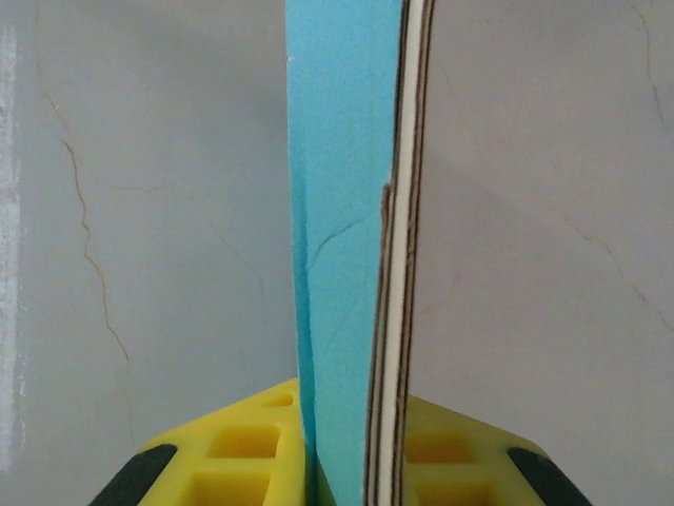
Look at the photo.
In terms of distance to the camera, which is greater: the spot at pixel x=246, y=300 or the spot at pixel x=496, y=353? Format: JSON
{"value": "spot at pixel x=496, y=353"}
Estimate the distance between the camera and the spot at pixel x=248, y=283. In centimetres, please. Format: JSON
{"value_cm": 19.3}
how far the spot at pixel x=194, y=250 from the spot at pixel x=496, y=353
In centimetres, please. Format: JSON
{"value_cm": 17.3}
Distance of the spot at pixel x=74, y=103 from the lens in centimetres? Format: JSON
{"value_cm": 17.3}
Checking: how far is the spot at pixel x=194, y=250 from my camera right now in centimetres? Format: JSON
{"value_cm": 18.6}
